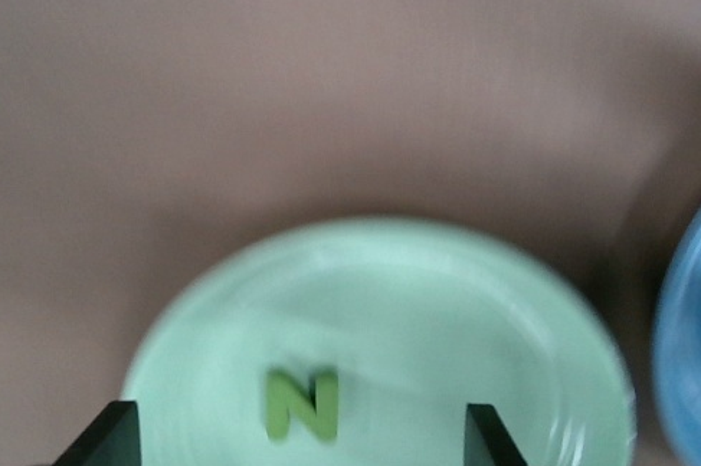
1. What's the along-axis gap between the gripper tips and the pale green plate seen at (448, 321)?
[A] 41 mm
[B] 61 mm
[B]
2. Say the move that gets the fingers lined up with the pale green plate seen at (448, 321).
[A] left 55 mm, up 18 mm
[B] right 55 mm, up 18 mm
[B]
